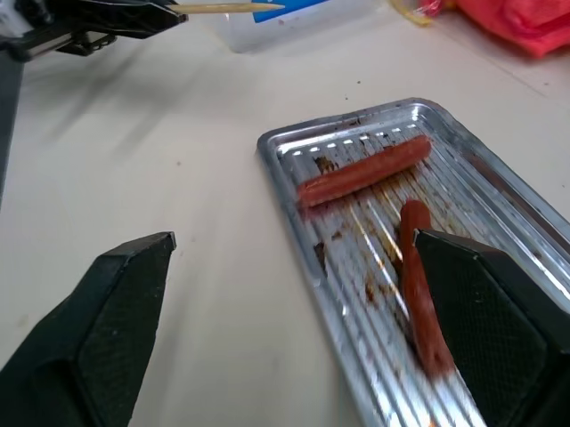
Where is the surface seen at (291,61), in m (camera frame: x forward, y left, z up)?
(0.329, -0.012, 0.143)

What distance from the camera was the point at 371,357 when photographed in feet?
0.520

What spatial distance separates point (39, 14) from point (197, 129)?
0.124 meters

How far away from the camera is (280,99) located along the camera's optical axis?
291mm

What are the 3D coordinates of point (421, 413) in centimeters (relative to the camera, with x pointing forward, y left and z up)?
(14.3, -5.9, -8.2)

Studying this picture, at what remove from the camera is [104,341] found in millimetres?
60

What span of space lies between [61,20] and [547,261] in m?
0.332

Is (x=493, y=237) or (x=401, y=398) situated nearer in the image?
(x=401, y=398)

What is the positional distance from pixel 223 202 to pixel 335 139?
9.1 centimetres

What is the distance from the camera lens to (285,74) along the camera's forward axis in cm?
31.6

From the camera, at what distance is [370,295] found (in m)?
0.176

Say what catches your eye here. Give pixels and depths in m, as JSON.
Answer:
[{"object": "sausage", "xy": [362, 170], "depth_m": 0.215}]

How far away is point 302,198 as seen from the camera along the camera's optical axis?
0.209m

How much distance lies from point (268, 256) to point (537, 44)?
0.305 m

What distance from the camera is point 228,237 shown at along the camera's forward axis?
20.9 cm

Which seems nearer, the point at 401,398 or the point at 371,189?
the point at 401,398

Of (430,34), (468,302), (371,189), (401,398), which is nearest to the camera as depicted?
(468,302)

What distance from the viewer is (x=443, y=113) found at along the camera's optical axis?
0.821 feet
